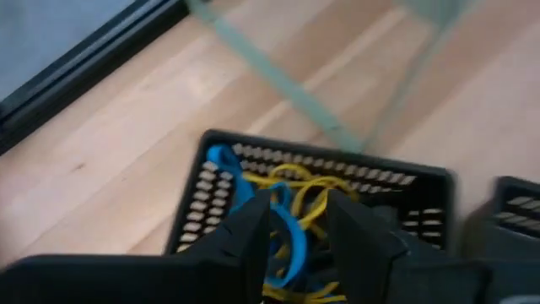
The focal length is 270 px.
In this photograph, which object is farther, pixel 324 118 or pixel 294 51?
pixel 294 51

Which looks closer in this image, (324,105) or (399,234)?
(399,234)

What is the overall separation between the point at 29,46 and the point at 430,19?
430 millimetres

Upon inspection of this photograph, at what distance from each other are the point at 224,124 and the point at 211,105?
0.080ft

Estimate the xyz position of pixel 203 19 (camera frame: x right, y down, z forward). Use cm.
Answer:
(-7.0, -13.9, 27.8)

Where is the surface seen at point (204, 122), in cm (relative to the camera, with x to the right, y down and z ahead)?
(-6.0, -2.9, 24.3)

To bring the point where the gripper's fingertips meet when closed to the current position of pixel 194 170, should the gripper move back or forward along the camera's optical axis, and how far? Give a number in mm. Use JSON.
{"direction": "forward", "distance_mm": 55}

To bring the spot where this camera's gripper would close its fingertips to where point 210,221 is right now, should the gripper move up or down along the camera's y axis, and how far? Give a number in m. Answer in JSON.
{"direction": "down", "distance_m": 0.025}

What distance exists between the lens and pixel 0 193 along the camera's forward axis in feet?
0.81

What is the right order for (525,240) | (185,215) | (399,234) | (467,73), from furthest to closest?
(467,73), (525,240), (185,215), (399,234)

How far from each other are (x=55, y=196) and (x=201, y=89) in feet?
0.53

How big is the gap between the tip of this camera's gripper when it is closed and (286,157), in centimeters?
6.8

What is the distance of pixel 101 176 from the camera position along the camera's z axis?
24.0cm

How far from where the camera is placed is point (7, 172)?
0.832ft

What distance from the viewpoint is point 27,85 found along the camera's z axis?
0.874ft

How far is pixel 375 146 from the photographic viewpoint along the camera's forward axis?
21.6cm

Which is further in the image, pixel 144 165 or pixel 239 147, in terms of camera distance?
pixel 144 165

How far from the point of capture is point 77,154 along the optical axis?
250 millimetres

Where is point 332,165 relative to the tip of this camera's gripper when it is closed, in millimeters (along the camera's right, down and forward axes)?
(28, -12, 65)

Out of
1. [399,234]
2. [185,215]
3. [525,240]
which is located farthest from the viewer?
[525,240]

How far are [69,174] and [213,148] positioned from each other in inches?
6.51

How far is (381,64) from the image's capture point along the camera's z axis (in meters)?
0.24

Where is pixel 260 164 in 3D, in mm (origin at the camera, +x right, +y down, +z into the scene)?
(-8, 6, 182)

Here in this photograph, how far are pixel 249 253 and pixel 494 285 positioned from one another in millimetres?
44

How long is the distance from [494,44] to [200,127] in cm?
26.1

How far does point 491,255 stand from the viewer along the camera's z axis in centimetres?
18.1

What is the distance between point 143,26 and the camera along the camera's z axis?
0.876 feet
